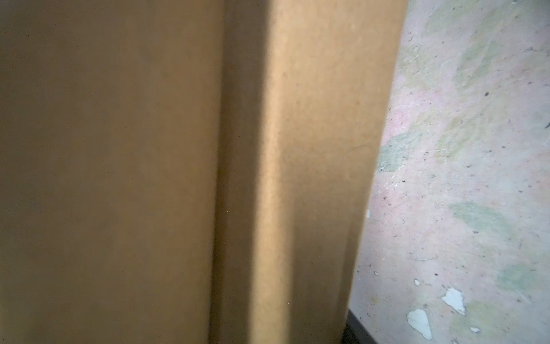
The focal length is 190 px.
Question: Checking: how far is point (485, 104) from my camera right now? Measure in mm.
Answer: Approximately 150 mm.

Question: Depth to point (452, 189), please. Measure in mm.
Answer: Roughly 160 mm.

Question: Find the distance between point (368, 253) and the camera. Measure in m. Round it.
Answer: About 0.21 m.

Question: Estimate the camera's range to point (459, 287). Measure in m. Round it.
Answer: Around 0.15 m.

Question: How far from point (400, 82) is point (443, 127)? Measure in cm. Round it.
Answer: Close to 6 cm.

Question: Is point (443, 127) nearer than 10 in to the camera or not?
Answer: yes

